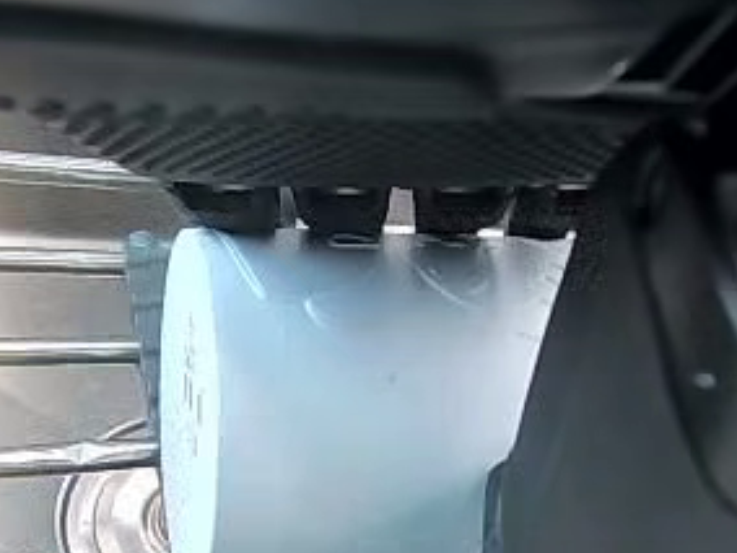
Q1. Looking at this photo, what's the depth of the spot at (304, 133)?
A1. approximately 7.1 cm

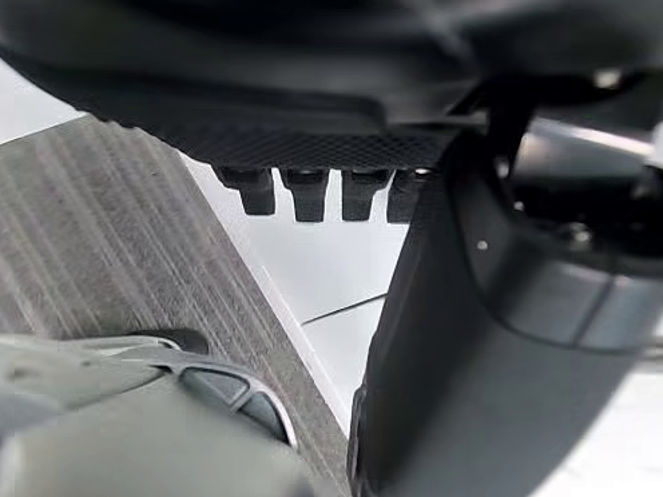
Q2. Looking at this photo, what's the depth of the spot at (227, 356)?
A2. approximately 63.0 cm

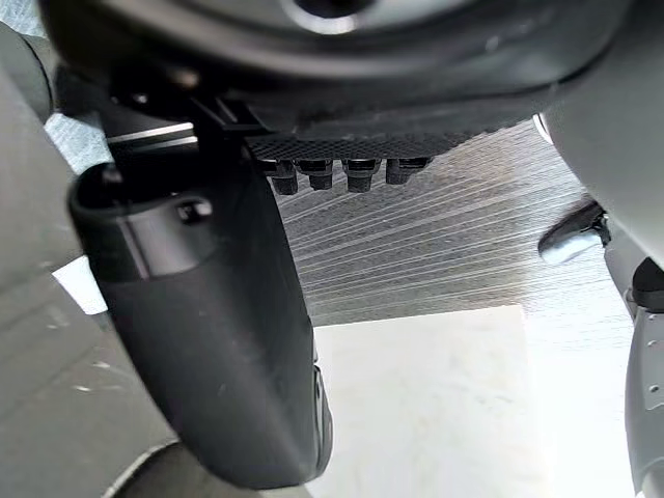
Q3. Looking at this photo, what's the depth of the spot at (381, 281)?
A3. approximately 79.6 cm

